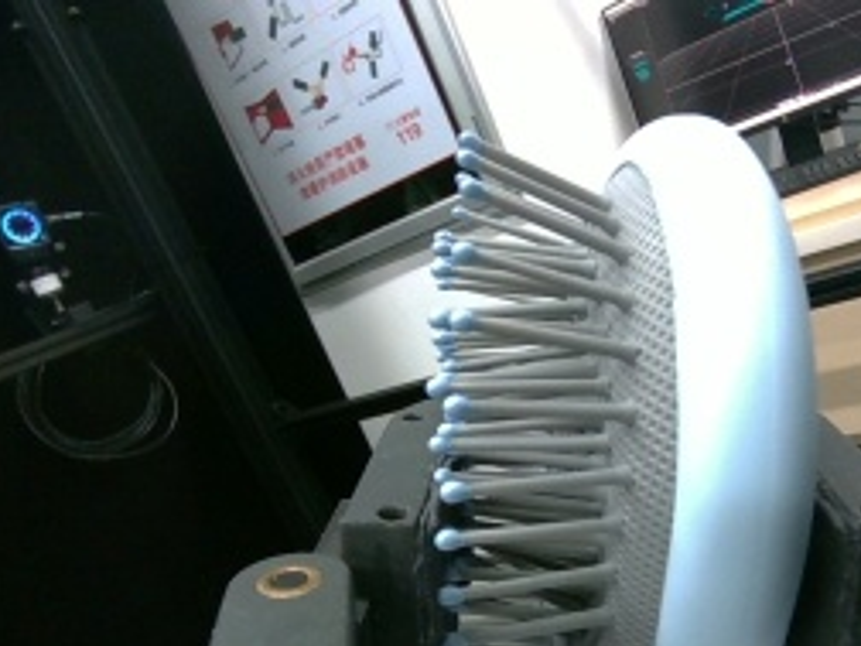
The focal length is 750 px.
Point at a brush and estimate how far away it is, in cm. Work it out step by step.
Position in the image: (623, 446)
Edges: (441, 466), (814, 470)
Apparent span = sqrt((814 - 441)^2 + (470 - 466)^2) = 373 px
Actual span ≈ 4.2 cm
Depth = focal length * actual span / apparent span = 750 * 4.2 / 373 = 8.4 cm
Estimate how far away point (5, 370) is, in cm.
121.7
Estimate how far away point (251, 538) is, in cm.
155.9
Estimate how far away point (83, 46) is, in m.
1.287
